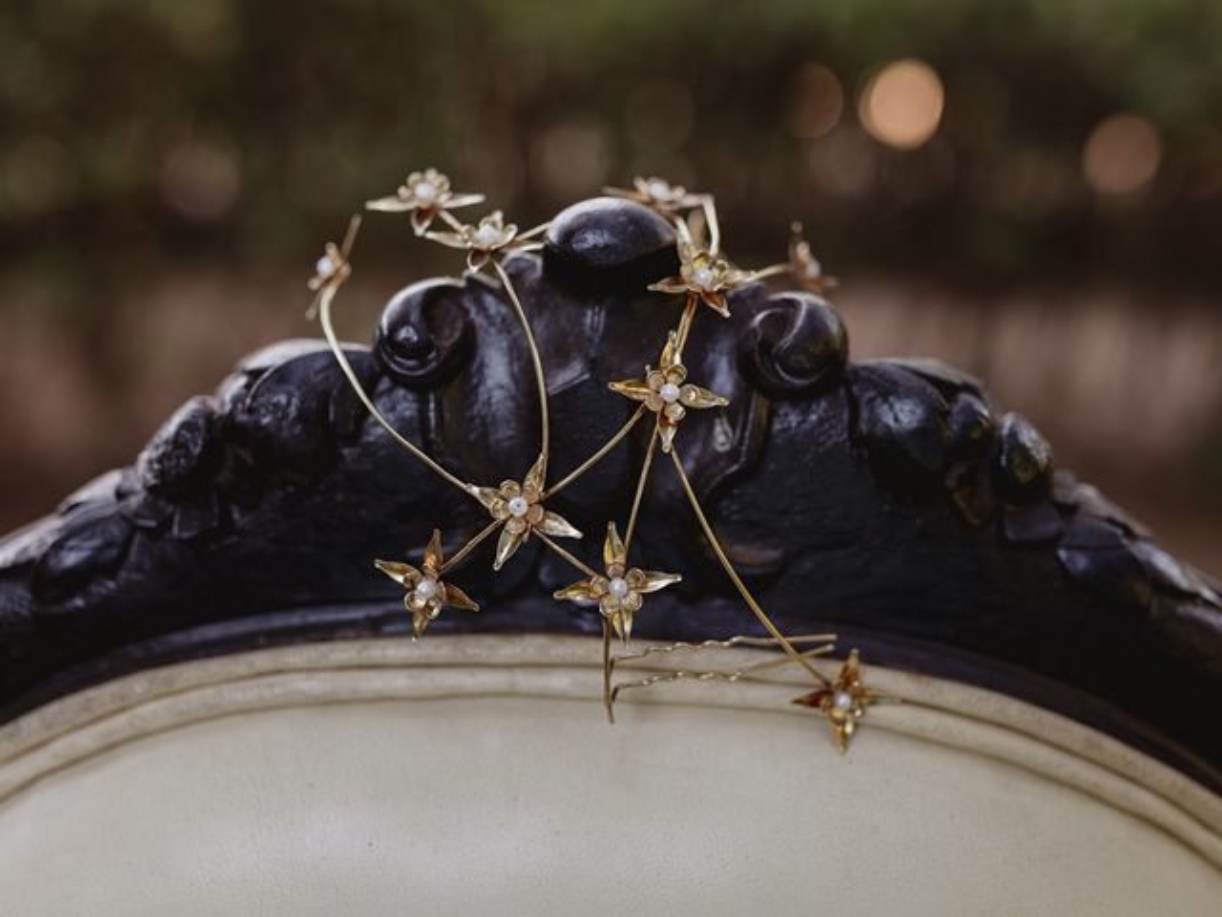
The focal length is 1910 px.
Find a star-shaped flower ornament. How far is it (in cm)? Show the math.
Pixel: (617, 587)
Opposite edges: (562, 600), (676, 574)
Apparent size = √((676 - 562)² + (600 - 574)²) = 117 px
Actual size ≈ 3.0 cm
Distance = focal length · actual size / apparent size = 1910 · 3.0 / 117 = 49.0 cm
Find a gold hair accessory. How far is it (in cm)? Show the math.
Pixel: (653, 398)
Opposite edges: (430, 169), (842, 747)
Apparent size = √((842 - 430)² + (747 - 169)²) = 710 px
Actual size ≈ 18.3 cm
Distance = focal length · actual size / apparent size = 1910 · 18.3 / 710 = 49.2 cm
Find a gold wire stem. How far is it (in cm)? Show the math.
Pixel: (736, 574)
Opposite edges: (671, 449), (825, 686)
Apparent size = √((825 - 671)² + (686 - 449)²) = 283 px
Actual size ≈ 7.2 cm
Distance = focal length · actual size / apparent size = 1910 · 7.2 / 283 = 48.6 cm
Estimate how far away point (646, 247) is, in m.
0.493
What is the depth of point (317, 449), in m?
0.496
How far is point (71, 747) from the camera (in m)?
0.528
